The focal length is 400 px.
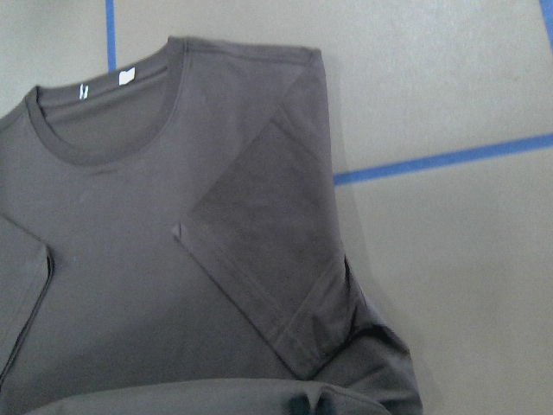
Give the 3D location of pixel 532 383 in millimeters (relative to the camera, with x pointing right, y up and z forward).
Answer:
(177, -123, 276)

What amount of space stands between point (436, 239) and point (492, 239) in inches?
1.51

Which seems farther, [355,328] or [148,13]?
[148,13]

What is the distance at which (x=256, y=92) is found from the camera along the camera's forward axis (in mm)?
365

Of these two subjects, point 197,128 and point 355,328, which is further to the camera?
point 197,128

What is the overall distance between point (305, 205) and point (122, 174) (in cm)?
18.8

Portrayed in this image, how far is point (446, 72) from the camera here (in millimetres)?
324

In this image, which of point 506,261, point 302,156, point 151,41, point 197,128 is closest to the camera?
point 506,261

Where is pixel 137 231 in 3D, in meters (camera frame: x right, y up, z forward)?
(-0.132, -0.024, 0.378)

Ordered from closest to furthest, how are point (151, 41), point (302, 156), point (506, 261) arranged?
point (506, 261), point (302, 156), point (151, 41)

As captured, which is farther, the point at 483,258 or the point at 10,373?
the point at 10,373

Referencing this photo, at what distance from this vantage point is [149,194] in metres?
0.38

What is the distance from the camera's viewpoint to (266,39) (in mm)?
375

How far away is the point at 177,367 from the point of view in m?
0.35

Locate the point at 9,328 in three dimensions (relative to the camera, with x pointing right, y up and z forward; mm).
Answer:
(-268, -121, 396)

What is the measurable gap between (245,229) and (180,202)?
0.234 ft

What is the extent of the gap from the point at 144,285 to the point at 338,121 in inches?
8.93

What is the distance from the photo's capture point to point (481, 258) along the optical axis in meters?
0.30

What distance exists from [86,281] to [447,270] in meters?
0.32

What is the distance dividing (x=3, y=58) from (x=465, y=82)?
1.646ft

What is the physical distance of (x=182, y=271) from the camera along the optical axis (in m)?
0.36

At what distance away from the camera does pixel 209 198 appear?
0.36 meters

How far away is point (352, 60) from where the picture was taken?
0.35 meters
